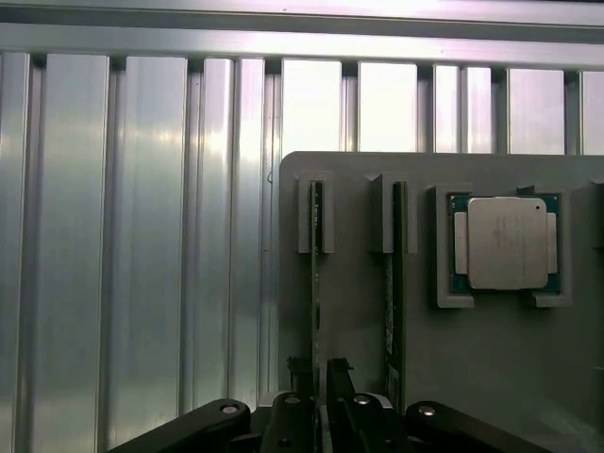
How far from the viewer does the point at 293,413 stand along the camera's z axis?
0.097 metres

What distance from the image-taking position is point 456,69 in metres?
0.196

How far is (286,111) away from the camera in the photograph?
0.626ft

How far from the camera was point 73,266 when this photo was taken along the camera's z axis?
18.5 cm

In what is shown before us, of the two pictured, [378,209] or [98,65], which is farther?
[98,65]

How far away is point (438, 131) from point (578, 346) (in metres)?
0.129

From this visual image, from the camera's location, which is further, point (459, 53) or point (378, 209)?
point (459, 53)

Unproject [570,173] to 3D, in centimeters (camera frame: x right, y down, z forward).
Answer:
(13.7, -2.9, 18.7)

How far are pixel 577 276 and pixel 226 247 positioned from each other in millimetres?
177

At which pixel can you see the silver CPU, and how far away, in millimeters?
(508, 243), 170 millimeters

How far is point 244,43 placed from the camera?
0.192 m

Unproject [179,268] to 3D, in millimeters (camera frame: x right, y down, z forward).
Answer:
(-61, 19, 188)

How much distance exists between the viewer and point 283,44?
0.192 meters

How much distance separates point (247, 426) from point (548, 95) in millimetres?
215

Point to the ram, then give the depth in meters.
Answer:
(316,246), 0.162 meters

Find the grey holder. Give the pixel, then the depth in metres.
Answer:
(491, 368), 0.181 metres

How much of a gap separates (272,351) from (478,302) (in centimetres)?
10.5

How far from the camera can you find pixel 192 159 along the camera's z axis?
0.190 m

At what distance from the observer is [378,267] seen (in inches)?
7.12

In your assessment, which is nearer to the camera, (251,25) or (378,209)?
(378,209)
